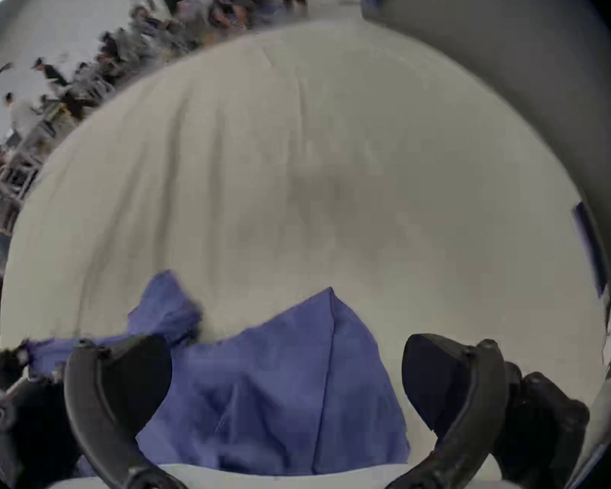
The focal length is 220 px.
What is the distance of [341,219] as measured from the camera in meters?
0.207

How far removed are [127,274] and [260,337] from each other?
0.192 metres

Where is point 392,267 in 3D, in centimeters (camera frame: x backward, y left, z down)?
(-18.3, -7.8, 2.0)

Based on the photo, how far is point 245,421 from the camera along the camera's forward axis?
0.441 feet

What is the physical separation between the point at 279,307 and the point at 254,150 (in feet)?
0.649

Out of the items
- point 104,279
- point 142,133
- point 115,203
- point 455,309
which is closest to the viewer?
point 455,309

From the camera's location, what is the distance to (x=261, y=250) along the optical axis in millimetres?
203

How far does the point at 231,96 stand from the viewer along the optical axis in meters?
0.335

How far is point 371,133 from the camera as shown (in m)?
0.252

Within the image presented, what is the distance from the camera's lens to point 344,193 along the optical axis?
0.218 m

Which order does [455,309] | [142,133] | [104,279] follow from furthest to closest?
1. [142,133]
2. [104,279]
3. [455,309]

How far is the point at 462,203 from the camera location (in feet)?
0.653

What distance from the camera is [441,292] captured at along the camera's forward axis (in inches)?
6.62

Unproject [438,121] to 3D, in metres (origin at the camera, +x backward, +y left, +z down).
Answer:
(-0.254, -0.207, -0.181)

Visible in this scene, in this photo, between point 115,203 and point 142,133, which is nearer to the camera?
point 115,203

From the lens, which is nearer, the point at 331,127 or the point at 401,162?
the point at 401,162

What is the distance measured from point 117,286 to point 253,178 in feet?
0.736

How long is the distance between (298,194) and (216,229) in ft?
0.312

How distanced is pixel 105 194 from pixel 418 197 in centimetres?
49.5

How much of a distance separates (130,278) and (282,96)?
14.15 inches

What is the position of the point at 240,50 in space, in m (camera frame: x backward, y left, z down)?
(-0.488, 0.194, -0.629)

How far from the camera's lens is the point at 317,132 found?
0.858 ft
